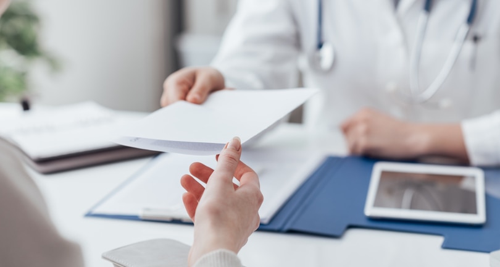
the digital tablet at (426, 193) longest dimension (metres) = 0.2
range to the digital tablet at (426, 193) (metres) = 1.3
